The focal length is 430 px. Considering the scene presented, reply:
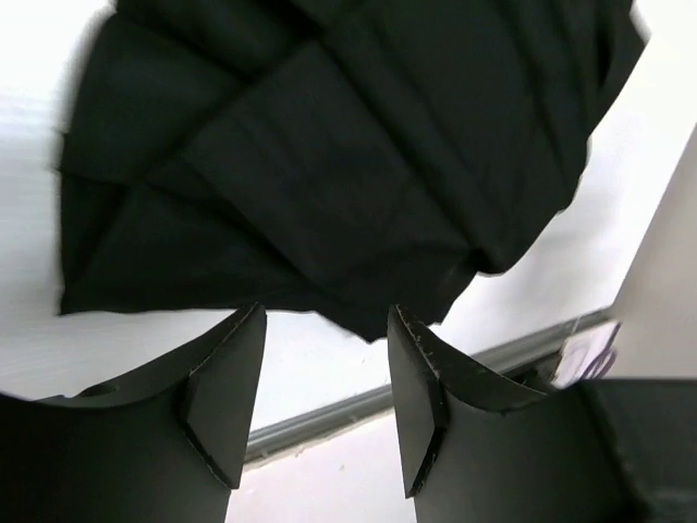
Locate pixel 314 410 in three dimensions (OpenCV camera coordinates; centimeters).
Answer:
(-2.0, 11.7, 34.2)

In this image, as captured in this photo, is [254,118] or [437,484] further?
[254,118]

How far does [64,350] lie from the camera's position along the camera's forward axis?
0.665 ft

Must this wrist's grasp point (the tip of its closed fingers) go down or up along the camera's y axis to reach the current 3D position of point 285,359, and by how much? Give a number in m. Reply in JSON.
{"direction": "down", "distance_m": 0.049}

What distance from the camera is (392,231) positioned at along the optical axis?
295mm

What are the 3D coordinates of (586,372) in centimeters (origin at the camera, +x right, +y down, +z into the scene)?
(44.8, 19.5, 76.3)

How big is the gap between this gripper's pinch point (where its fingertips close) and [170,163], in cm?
10.7

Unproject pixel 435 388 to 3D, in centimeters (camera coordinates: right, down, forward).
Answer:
(1.7, 2.2, 7.6)

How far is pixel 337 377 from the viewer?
0.34 metres

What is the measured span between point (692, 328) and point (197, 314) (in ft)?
2.45

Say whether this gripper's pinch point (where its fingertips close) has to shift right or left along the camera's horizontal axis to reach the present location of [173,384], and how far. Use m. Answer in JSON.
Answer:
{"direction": "left", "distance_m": 0.025}

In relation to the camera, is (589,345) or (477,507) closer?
(477,507)

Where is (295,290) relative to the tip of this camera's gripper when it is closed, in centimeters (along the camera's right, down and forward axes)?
(-2.2, 0.0, 12.1)

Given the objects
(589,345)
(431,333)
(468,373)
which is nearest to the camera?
(468,373)

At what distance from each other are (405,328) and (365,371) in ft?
0.85

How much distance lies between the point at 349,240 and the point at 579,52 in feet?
0.77

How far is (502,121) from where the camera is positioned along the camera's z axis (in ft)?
1.03

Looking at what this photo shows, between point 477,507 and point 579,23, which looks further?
point 579,23

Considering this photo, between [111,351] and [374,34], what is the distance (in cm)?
21.8

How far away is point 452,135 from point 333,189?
96 mm

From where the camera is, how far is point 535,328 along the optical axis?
0.56 meters

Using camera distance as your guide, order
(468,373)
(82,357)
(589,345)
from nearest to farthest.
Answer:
1. (468,373)
2. (82,357)
3. (589,345)

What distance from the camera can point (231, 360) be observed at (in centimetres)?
10.6

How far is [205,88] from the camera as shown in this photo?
0.635 ft

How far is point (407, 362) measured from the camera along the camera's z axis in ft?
0.33

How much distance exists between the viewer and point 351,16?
21.8 cm

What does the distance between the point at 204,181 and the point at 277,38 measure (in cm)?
7.7
